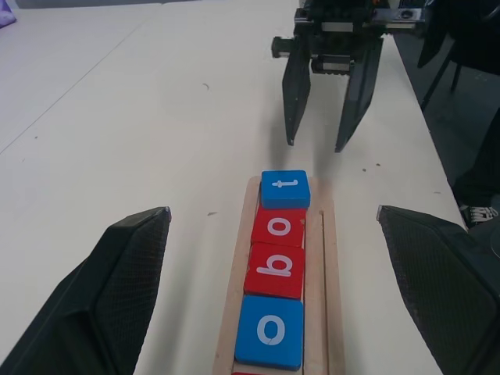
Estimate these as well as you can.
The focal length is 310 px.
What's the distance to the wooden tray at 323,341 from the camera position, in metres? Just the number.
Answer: 0.148
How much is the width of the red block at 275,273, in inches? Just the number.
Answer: 1.2
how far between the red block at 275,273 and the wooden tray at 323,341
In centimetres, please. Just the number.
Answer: 4.0
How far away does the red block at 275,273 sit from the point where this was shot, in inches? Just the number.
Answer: 6.6
